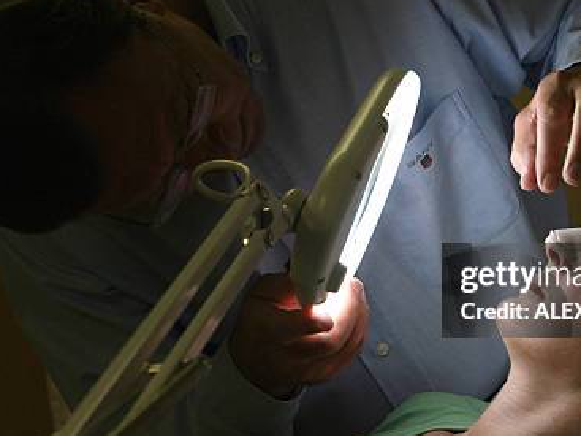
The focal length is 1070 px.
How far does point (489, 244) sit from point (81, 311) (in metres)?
0.43

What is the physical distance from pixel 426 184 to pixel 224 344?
27 centimetres

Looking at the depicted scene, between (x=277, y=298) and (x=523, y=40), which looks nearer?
(x=277, y=298)

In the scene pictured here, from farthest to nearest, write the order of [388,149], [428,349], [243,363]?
[428,349] → [243,363] → [388,149]

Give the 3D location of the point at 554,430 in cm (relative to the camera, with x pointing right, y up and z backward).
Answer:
(26, -21, -104)

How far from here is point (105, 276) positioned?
1127mm

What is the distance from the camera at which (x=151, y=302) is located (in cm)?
115

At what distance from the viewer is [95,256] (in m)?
1.12

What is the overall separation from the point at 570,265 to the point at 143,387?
0.61m

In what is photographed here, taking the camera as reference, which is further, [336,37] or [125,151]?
[336,37]

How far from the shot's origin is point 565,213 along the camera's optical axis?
1247 millimetres

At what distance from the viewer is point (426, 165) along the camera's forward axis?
111cm

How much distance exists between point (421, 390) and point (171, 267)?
33 cm

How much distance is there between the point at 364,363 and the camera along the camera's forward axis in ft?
3.86

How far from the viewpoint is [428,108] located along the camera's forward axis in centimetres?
113

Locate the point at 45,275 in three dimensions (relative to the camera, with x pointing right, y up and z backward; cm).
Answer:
(-26, -6, -115)

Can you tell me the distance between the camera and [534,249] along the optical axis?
3.62ft

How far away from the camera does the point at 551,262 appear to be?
105 centimetres

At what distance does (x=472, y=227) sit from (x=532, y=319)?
0.42 ft

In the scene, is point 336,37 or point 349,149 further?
point 336,37

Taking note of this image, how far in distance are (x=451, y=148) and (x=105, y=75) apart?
16.3 inches

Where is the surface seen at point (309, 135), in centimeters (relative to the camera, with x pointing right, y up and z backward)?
(2, 9, -112)

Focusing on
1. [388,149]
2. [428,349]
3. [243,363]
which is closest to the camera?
[388,149]
